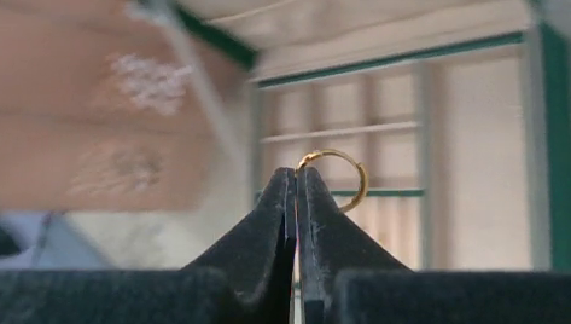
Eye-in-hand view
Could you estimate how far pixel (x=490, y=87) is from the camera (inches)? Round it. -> 12 in
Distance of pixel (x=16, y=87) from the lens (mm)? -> 403 mm
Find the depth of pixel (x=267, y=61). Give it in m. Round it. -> 0.42 m
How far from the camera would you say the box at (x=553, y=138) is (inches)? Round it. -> 11 in
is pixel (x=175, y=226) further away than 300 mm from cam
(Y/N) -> Y
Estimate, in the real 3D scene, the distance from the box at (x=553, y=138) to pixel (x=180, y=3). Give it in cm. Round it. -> 26 cm
